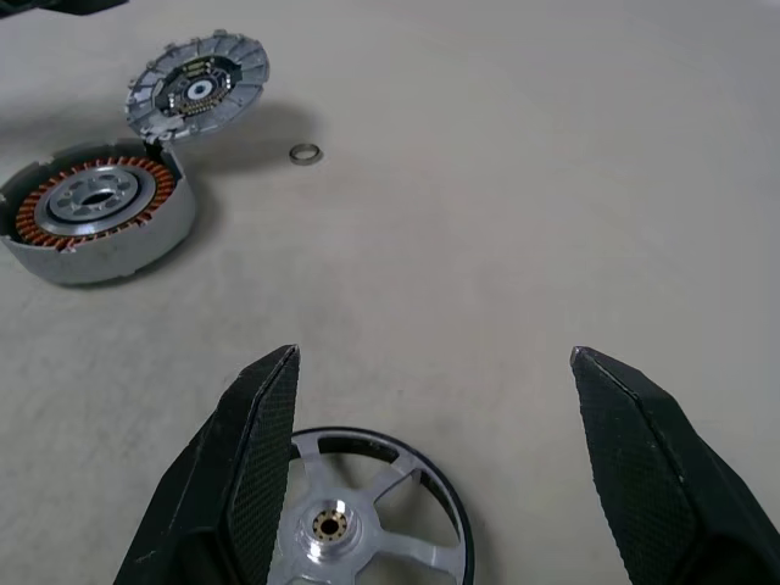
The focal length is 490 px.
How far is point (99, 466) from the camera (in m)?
0.17
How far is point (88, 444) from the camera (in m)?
0.17
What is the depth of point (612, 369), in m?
0.09
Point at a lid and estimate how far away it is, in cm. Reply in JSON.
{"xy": [193, 90], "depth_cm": 26.7}
